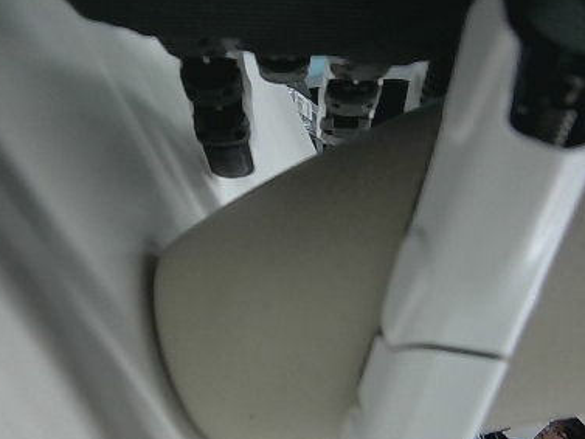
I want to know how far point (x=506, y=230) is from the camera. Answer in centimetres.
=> 8.2 centimetres
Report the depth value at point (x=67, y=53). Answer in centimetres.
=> 17.0 centimetres
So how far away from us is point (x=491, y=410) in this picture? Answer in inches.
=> 5.3 inches
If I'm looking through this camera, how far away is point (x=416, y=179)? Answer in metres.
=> 0.134 metres
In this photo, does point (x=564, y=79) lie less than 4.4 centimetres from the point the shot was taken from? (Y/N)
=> N
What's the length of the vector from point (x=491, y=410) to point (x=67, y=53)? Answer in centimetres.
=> 12.3 centimetres
